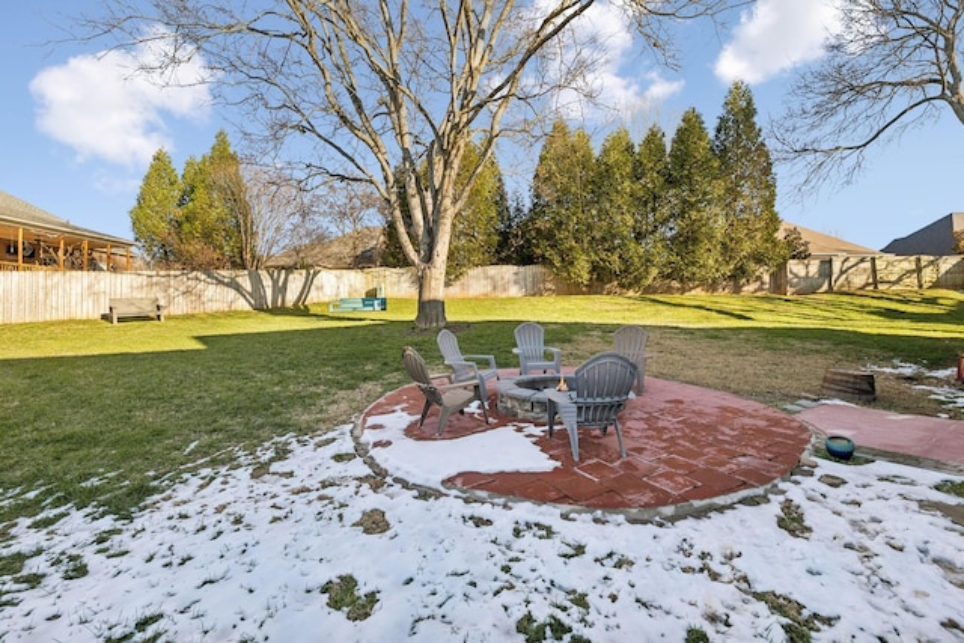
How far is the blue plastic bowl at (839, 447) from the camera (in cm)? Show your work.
Edges: (824, 447), (855, 447)
Real span: about 27.1 cm
Span in pixels = 855 - 824 = 31 px
Focal length: about 460 px
Depth = focal length * real span / span in pixels = 460 * 27.1 / 31 = 402.1 cm
